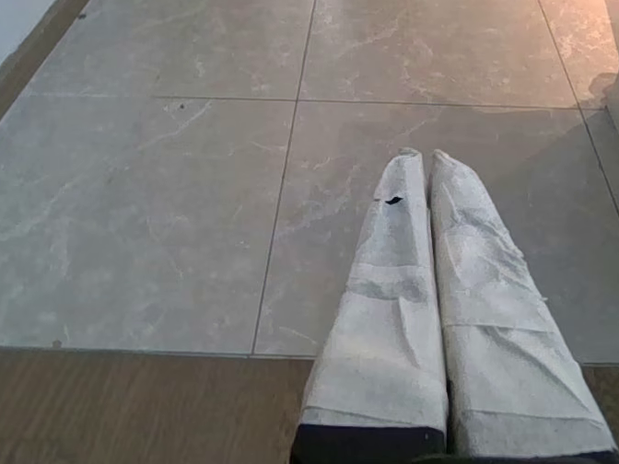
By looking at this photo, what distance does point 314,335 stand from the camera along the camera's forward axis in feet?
2.915

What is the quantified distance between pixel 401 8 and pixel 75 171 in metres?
0.910

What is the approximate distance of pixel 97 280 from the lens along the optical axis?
0.979m

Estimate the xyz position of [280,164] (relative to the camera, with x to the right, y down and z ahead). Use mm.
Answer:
(-53, -130, 1147)

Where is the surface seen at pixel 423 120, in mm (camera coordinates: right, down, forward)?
(237, -234, 1219)

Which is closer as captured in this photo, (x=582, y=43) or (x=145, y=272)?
(x=145, y=272)

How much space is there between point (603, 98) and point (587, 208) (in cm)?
36.1

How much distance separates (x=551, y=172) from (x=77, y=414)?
88.2cm

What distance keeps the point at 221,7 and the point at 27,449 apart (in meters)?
1.158

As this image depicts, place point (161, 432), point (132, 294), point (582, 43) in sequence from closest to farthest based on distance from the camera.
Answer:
point (161, 432)
point (132, 294)
point (582, 43)

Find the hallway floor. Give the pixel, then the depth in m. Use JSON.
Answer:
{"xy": [331, 45], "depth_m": 1.425}

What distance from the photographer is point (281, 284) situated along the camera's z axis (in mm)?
960

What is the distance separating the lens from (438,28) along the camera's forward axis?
57.58 inches

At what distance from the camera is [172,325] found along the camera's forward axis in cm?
91.7

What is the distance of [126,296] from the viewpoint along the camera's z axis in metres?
0.954

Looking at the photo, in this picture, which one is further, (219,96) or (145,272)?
(219,96)

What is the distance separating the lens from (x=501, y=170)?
43.57 inches

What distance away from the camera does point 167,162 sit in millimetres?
1163
